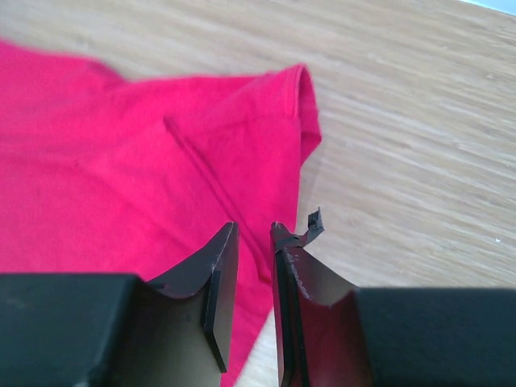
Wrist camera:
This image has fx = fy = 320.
[INFO] distance, fingertips to the red cloth at x=124, y=172 (millimetres): 174
